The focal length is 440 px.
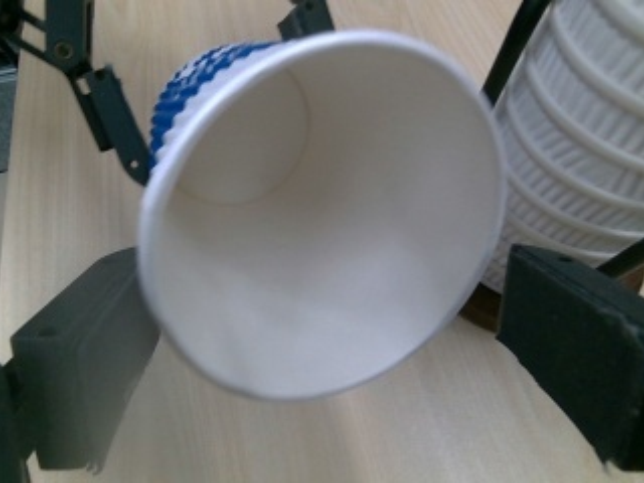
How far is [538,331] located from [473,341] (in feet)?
0.43

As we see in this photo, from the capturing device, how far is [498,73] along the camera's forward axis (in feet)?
0.47

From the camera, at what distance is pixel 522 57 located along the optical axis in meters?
0.14

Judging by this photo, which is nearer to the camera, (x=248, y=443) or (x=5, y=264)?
(x=248, y=443)

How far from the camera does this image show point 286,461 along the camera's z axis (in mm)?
177

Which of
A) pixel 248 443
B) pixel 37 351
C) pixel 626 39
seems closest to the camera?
pixel 37 351

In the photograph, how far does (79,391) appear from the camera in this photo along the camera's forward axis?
60 millimetres

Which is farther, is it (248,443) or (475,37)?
(475,37)

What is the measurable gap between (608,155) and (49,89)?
0.979ft

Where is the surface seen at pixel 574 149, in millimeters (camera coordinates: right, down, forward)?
(72, -26, 131)

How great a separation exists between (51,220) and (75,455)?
0.645 feet

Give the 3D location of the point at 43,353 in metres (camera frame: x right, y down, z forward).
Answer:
(-0.039, 0.016, 0.058)

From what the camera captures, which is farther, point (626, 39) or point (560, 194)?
point (560, 194)

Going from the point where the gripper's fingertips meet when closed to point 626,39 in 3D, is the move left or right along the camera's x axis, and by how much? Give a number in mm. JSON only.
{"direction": "right", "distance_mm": 70}

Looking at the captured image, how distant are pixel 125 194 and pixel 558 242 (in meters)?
0.20

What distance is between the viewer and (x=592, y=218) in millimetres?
142

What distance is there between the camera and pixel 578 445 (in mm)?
187

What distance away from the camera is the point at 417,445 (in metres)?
0.18

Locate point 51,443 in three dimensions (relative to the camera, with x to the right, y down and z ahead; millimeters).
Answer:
(-40, 30, 61)

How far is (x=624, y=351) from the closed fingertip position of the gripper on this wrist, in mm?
65

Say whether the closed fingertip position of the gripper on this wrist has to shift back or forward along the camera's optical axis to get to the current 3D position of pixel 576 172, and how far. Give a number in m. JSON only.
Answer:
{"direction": "forward", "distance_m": 0.021}

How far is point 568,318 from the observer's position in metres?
0.07

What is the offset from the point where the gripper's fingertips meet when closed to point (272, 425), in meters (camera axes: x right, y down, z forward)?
(-0.021, 0.071, 0.070)

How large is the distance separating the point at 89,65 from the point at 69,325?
95 millimetres

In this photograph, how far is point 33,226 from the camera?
8.64 inches

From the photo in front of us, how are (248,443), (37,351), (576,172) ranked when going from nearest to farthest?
(37,351) < (576,172) < (248,443)

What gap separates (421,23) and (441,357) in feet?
0.74
